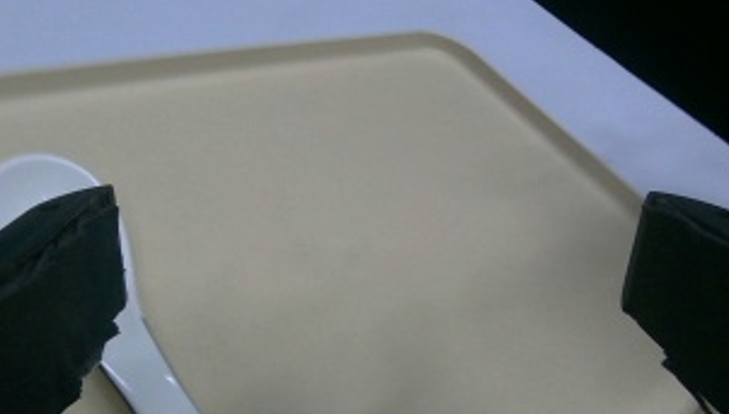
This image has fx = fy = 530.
Point (144,279) and point (715,320): which one is nearer to the camera?
Answer:
point (715,320)
What is the direct line distance between the spoon @ (32,185) and point (669,146) (inches)? Number only.
Answer:
16.5
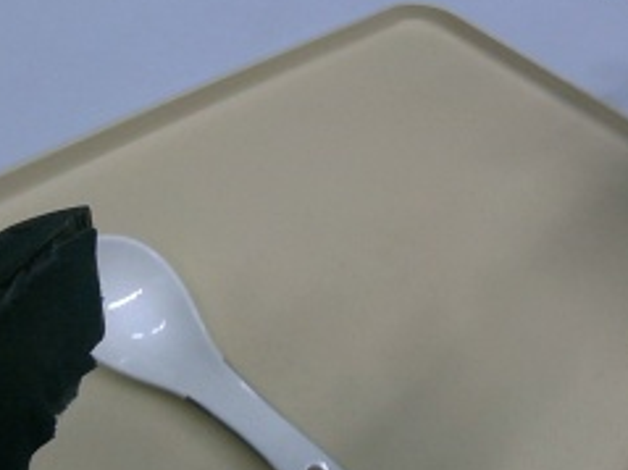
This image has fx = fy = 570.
Point (411,166) and point (432,371): which one is nearer to the camera?
Answer:
point (432,371)
What is the direct line distance between the spoon @ (198,376) and point (258,410) (inches)? Number only.
Answer:
1.0
